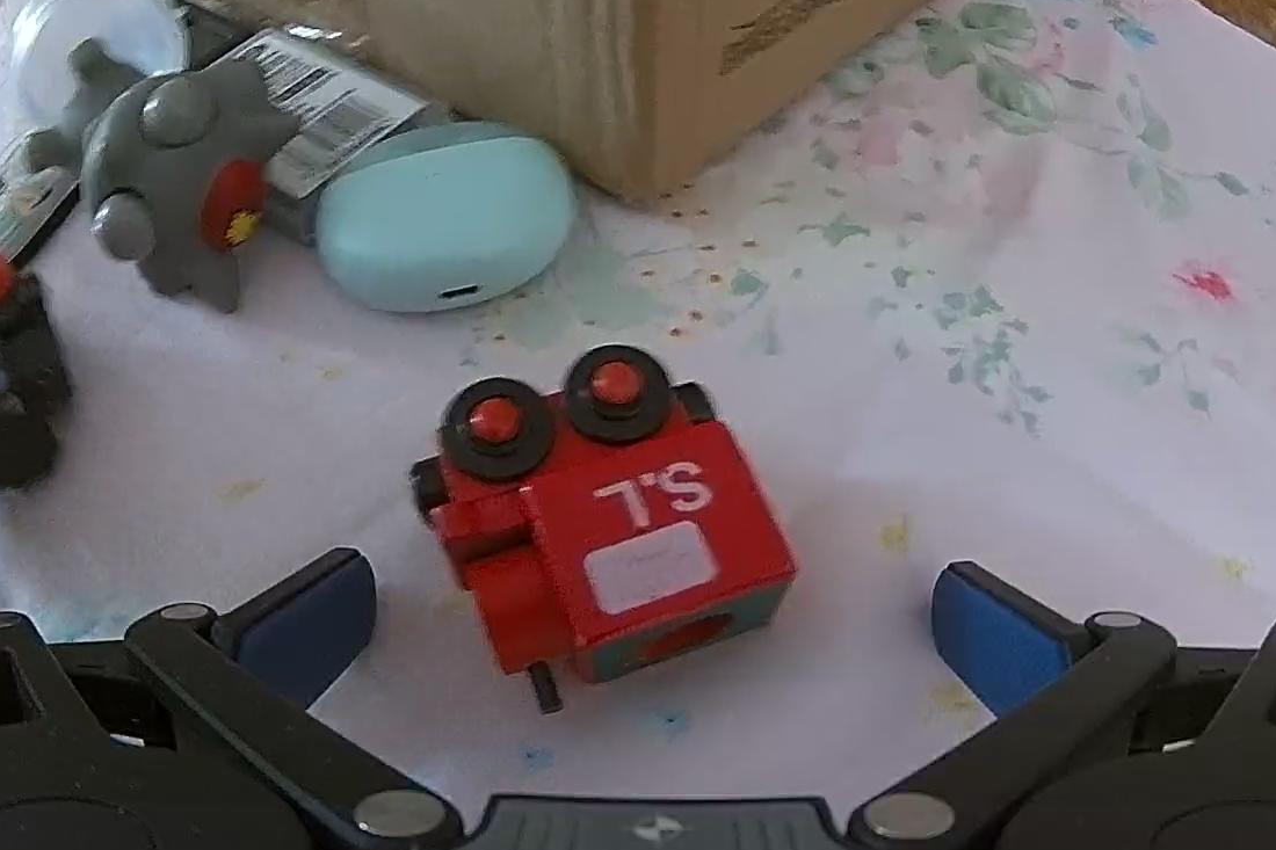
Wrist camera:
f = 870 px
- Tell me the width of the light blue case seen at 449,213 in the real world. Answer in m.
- I'd put it at 0.058 m.
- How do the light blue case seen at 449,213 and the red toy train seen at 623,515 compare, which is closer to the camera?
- The red toy train.
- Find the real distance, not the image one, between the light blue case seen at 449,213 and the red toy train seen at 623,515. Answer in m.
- They're about 0.083 m apart.
